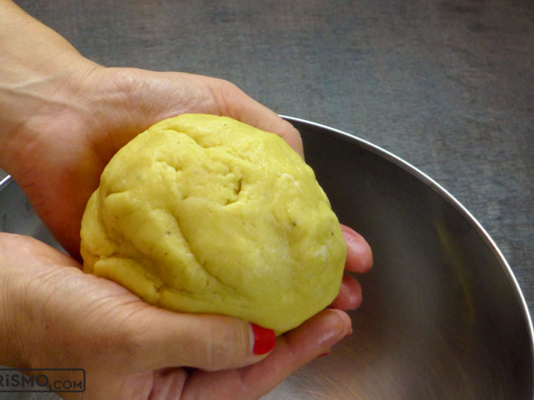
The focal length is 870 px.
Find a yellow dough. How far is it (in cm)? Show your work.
Pixel: (214, 223)
Edges: (99, 187), (343, 263)
Apparent size = √((343 - 99)² + (263 - 187)²) = 256 px
True size ≈ 12.5 cm
Depth = focal length × true size / apparent size = 870 × 12.5 / 256 = 42.5 cm
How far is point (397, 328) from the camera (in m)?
0.546
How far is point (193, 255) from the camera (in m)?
0.417
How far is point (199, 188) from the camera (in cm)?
42.2
